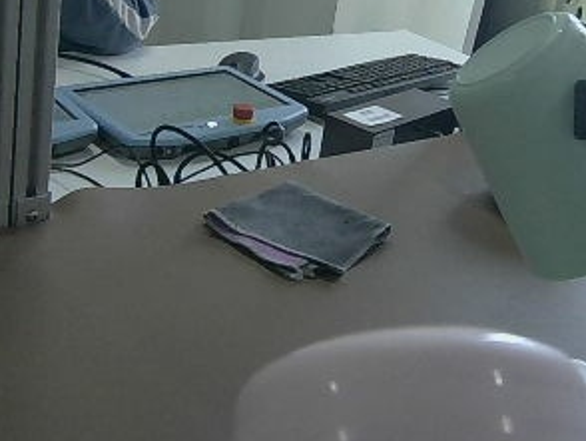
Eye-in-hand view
Q: Check the photo: how much farther is the point at <102, 198> than the point at <527, 348>? Report lengths in cm. Tell me briefly.
A: 70.5 centimetres farther.
Q: Work out how far the point at <479, 260> is from the camera's viewpoint. Report lengths in cm. Tell me briefly.
A: Looks like 83.1 centimetres.
Q: How far back from the lens is the point at <471, 404>? Report lengths in cm. Tell me briefly.
A: Maybe 12.6 centimetres.
Q: 100 centimetres: is the point at <134, 366> farther than that from the camera? (Y/N)
A: N
Q: Figure out whether the point at <293, 144> or the point at <264, 80> is nearer the camera. Tell me briefly.
A: It looks like the point at <293, 144> is nearer.
Q: need distance the point at <293, 144> to the point at <102, 198>
Report lengths in cm. Tell me briefly.
A: They're about 48.8 centimetres apart.
